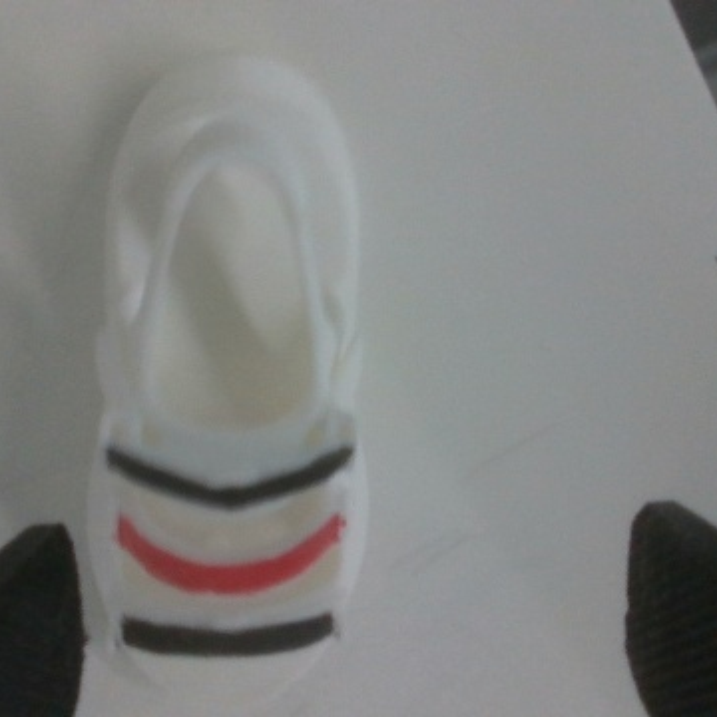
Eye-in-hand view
**Question:** to reach the shoe do the jaws go right?
**Answer:** No.

**Question:** wrist cam: the shoe above or below the jaws' center line, how far
Use centimetres. Leave out the unit. Positive means down.
**Answer:** -0.2

**Question:** Along the approach direction, how far must the gripper still advance to reach the shoe? Use centimetres. Leave out the unit.
**Answer:** 7.0

